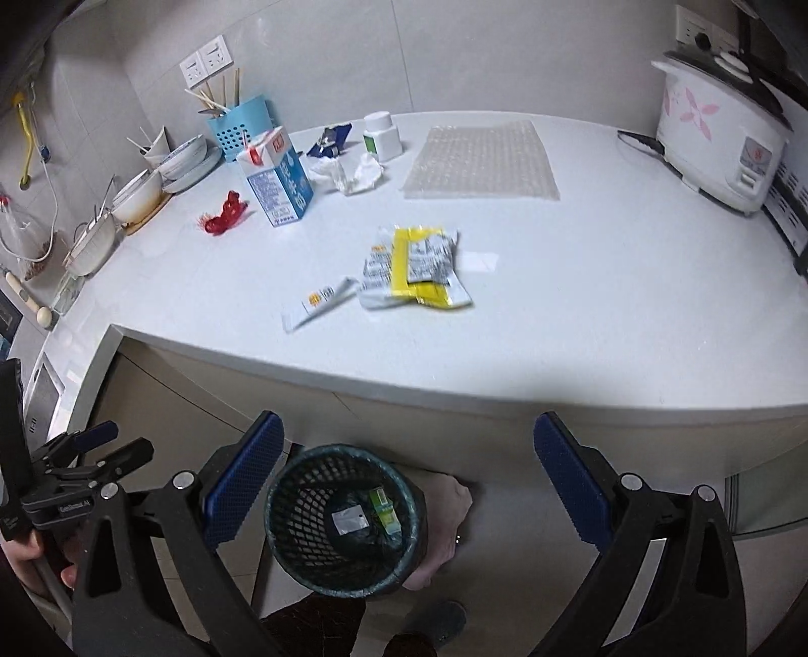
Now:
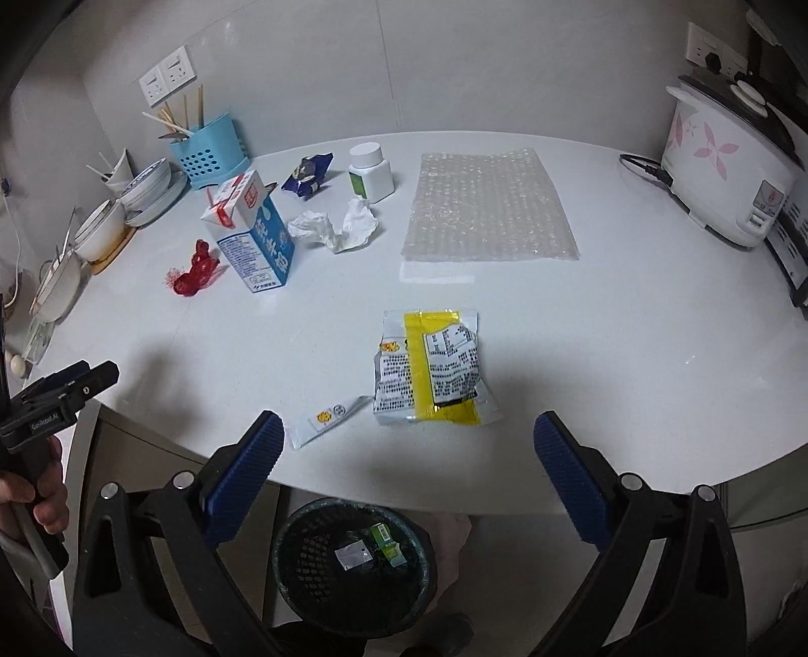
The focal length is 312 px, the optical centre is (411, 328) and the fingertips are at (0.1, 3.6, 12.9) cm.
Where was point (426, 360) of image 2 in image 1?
[407, 257]
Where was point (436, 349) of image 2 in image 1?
[417, 251]
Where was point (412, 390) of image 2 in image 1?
[391, 275]
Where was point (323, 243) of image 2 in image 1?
[337, 188]
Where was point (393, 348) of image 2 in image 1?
[380, 249]
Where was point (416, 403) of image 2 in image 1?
[393, 283]
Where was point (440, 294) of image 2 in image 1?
[430, 219]
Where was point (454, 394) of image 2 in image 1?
[425, 276]
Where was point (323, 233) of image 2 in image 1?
[337, 177]
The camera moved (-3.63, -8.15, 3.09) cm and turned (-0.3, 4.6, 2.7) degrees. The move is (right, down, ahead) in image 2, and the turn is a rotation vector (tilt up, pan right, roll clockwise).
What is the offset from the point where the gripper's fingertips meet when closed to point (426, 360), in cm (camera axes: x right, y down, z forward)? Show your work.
Match in image 1: (407, 257)
Lens distortion: small
Corrected for the turn = (407, 257) rotated by (0.3, -4.6, -2.7) degrees = (378, 256)
Parallax in y = 256 - 360 = -104 px
Pixels from centre = 256 - 328 = -72 px
Depth = (focal length * move down - pixels from centre * move ahead) / parallax = (312 * (-8.15) - (-72) * 3.09) / (-104) = (-2542.8 - (-222.48)) / (-104) = -2320.32 / (-104) = 22.3 cm
Right of the camera = (x - centre x) * depth / focal length = (426 - 411) * 22.3 / 312 = 1.1 cm
Down from the camera = (y - centre y) * depth / focal length = (360 - 328) * 22.3 / 312 = 2.3 cm
Offset = (right, down, depth) - fingertips = (1.1, 2.3, 22.3) - (0.1, 3.6, 12.9) = (1.0, -1.3, 9.4) cm
Between the fingers? no
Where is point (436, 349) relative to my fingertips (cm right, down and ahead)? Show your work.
Match in image 1: (417, 251)
Lens distortion: small
Corrected for the turn = (417, 251) rotated by (0.3, -4.6, -2.7) degrees = (388, 249)
Parallax in y = 249 - 349 = -100 px
Pixels from centre = 249 - 328 = -79 px
Depth = (focal length * move down - pixels from centre * move ahead) / parallax = (312 * (-8.15) - (-79) * 3.09) / (-100) = (-2542.8 - (-244.11)) / (-100) = -2298.69 / (-100) = 23.0 cm
Right of the camera = (x - centre x) * depth / focal length = (436 - 411) * 23.0 / 312 = 1.8 cm
Down from the camera = (y - centre y) * depth / focal length = (349 - 328) * 23.0 / 312 = 1.5 cm
Offset = (right, down, depth) - fingertips = (1.8, 1.5, 23.0) - (0.1, 3.6, 12.9) = (1.7, -2.1, 10.1) cm
Between the fingers? no
